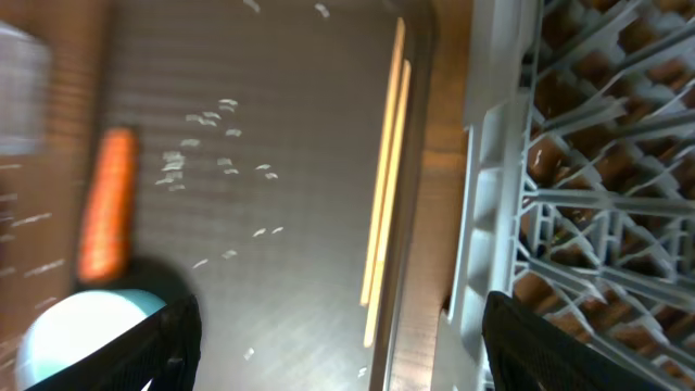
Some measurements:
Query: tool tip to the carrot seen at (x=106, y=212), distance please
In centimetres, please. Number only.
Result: 29
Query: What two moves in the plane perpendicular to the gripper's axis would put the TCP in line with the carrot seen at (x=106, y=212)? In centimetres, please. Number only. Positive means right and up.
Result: [-21, -7]
